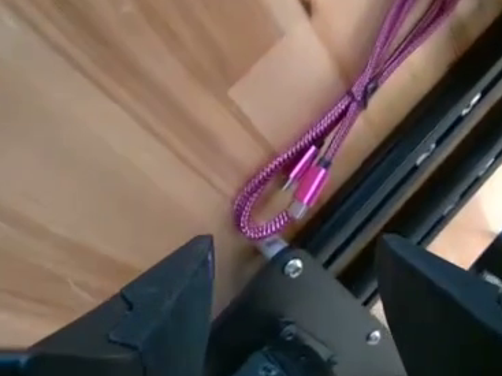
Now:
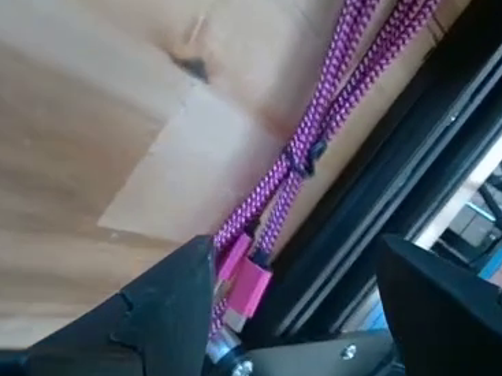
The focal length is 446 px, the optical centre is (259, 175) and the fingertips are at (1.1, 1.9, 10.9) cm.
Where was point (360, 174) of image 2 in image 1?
[398, 140]
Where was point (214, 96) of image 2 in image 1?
[312, 30]
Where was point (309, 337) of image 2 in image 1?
[345, 283]
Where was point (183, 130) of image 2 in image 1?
[290, 48]
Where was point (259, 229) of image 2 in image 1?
[323, 146]
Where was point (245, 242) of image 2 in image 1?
[313, 150]
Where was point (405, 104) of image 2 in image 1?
[433, 95]
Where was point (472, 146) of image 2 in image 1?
[485, 149]
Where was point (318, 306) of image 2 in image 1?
[353, 257]
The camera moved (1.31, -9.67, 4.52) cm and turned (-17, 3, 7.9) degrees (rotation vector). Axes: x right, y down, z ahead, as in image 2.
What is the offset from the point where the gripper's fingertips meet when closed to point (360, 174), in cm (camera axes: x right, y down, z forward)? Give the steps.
In image 1: (398, 140)
Lens distortion: small
With the camera's turn undone = (398, 140) rotated by (17, -3, -7.9) degrees = (366, -18)
Disparity in y = -18 - 174 = -192 px
Pixels from centre = -18 - 175 = -193 px
Depth = (focal length * move down - pixels from centre * move ahead) / disparity = (446 * (-9.67) - (-193) * 4.52) / (-192) = (-4312.82 - (-872.36)) / (-192) = -3440.46 / (-192) = 17.9 cm
Right of the camera = (x - centre x) * depth / focal length = (360 - 259) * 17.9 / 446 = 4.1 cm
Down from the camera = (y - centre y) * depth / focal length = (174 - 175) * 17.9 / 446 = 0.0 cm
From the fingertips = (right, down, depth) - fingertips = (4.1, 0.0, 17.9) - (1.1, 1.9, 10.9) = (3.0, -1.9, 7.0) cm
Between the fingers? no
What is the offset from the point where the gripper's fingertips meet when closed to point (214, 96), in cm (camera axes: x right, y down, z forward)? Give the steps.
In image 1: (312, 30)
Lens distortion: small
With the camera's turn undone = (312, 30) rotated by (17, -3, -7.9) degrees = (261, -142)
Disparity in y = -142 - 96 = -238 px
Pixels from centre = -142 - 175 = -317 px
Depth = (focal length * move down - pixels from centre * move ahead) / disparity = (446 * (-9.67) - (-317) * 4.52) / (-238) = (-4312.82 - (-1432.84)) / (-238) = -2879.98 / (-238) = 12.1 cm
Right of the camera = (x - centre x) * depth / focal length = (214 - 259) * 12.1 / 446 = -1.2 cm
Down from the camera = (y - centre y) * depth / focal length = (96 - 175) * 12.1 / 446 = -2.1 cm
From the fingertips = (right, down, depth) - fingertips = (-1.2, -2.1, 12.1) - (1.1, 1.9, 10.9) = (-2.3, -4.0, 1.2) cm
Between the fingers? no
